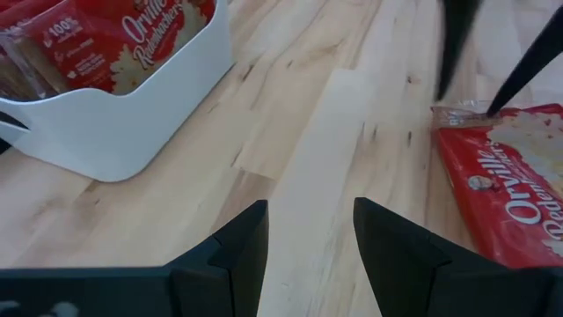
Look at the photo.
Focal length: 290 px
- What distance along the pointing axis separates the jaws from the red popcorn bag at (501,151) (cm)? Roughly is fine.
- 8 cm forward.
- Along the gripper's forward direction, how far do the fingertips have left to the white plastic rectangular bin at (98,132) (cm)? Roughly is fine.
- About 7 cm.
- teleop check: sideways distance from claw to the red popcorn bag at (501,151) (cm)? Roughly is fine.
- Around 14 cm right.
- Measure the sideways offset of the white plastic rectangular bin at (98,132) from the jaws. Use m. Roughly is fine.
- 0.12 m left or so.
